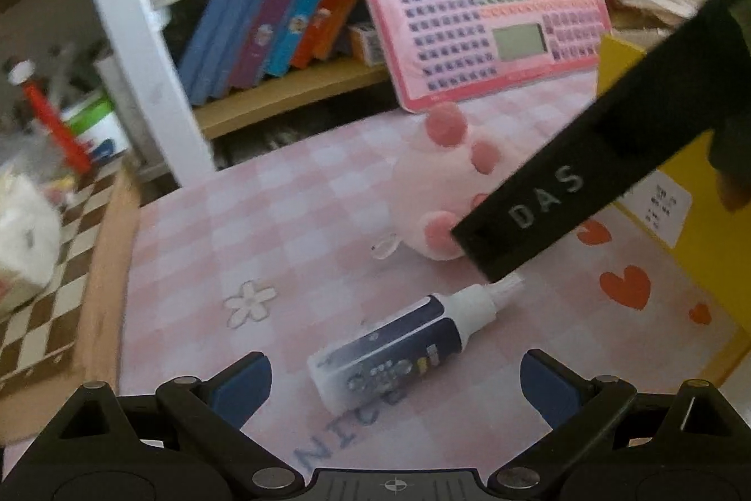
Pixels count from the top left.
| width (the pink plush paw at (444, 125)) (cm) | 2 |
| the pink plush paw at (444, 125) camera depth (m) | 0.21 |
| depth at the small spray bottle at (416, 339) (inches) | 7 |
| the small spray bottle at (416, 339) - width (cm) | 3 |
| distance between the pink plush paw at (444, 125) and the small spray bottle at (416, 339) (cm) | 11 |
